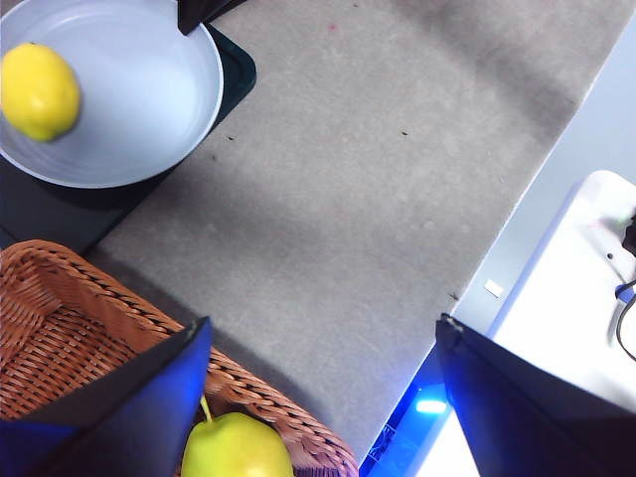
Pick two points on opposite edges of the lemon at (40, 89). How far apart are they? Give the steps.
Actual span ~ 7.6 cm
Edge pixels: (40, 45), (40, 141)
Span in the image = 141 - 45 = 96 px
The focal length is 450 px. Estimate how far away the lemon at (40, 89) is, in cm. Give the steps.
Distance from the camera = focal length * actual span / span in the image = 450 * 7.6 / 96 = 35.6 cm
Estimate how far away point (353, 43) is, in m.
0.463
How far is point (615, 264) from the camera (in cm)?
41.9
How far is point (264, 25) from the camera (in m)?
0.456
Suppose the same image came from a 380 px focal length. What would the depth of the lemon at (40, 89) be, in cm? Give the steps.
Distance from the camera = focal length * actual span / span in the image = 380 * 7.6 / 96 = 30.1 cm
